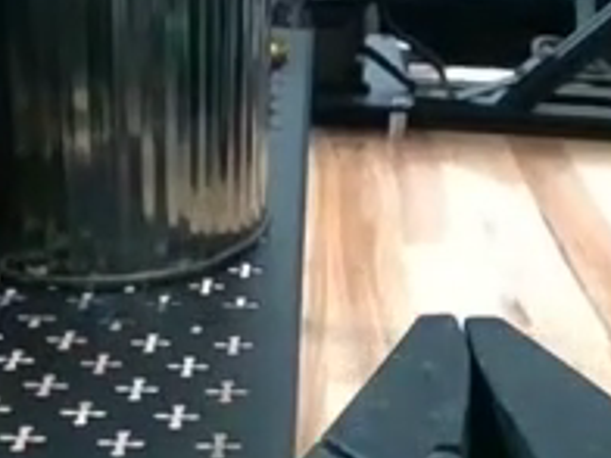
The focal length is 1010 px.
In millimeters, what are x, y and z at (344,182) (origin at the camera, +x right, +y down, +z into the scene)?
(28, -32, 694)

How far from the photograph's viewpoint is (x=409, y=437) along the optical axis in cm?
7.6

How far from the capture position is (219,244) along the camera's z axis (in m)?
0.23

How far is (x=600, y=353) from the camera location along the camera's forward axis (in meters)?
0.50

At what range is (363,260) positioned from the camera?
0.58 m

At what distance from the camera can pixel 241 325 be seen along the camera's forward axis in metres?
0.20

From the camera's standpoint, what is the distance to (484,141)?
0.79 m

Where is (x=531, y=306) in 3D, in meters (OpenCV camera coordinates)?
(0.123, 0.042, 0.541)

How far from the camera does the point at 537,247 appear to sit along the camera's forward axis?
61.3 centimetres

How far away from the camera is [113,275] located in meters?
0.22

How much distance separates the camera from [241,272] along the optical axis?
22.3 centimetres
